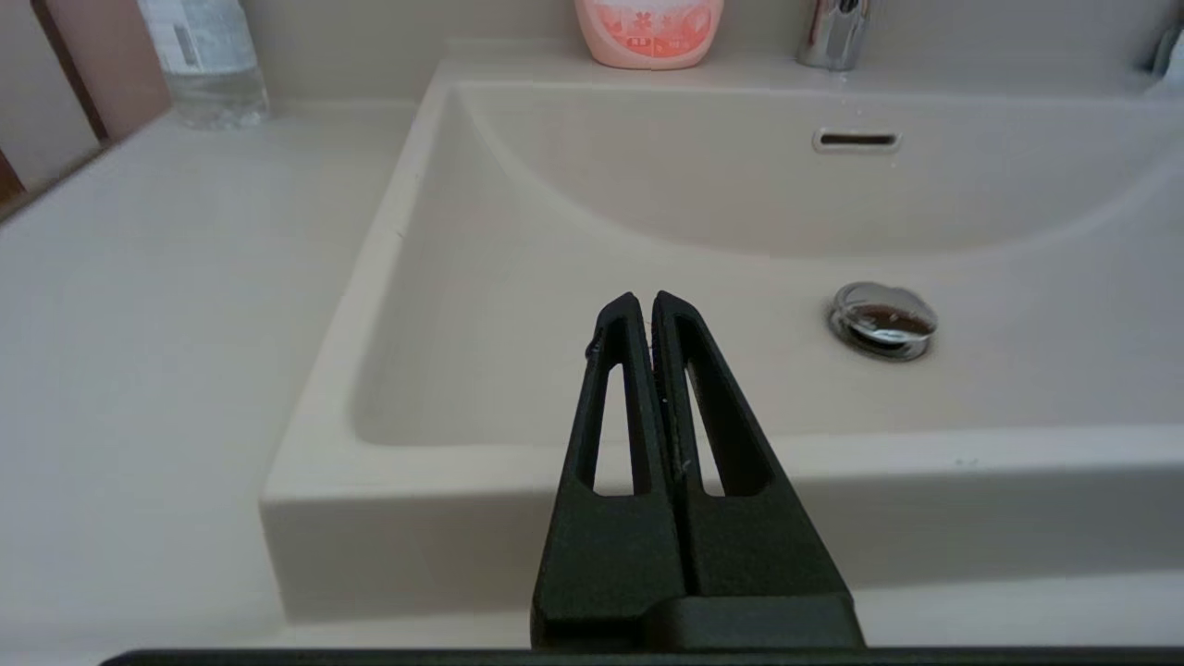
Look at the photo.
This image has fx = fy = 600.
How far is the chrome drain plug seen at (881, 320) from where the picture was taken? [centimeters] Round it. 39 centimeters
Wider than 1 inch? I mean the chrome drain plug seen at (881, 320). yes
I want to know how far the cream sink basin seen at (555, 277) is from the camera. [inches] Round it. 15 inches
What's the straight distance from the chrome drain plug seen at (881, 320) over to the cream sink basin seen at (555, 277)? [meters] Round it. 0.21 meters
